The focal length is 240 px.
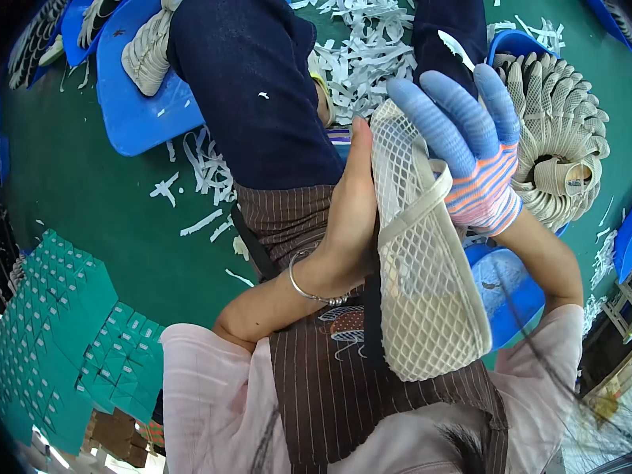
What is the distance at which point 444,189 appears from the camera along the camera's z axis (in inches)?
4.63

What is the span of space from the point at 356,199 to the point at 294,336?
150mm

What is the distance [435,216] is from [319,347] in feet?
0.51

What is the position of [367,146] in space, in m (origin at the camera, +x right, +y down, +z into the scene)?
(0.035, -0.064, 0.159)

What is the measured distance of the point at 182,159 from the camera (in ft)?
2.24

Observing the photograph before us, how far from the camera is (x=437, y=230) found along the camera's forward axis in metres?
0.12

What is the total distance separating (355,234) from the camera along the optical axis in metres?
0.15

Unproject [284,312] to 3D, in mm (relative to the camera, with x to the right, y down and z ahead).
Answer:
(-33, 76, 236)

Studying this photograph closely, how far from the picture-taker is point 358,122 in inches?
6.43

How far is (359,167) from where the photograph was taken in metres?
0.15

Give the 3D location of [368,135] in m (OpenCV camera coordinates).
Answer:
(0.037, -0.074, 0.161)

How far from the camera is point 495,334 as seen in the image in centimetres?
103.1

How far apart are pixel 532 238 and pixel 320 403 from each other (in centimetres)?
25.5

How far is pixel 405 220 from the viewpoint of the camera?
0.13 metres

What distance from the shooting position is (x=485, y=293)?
867mm
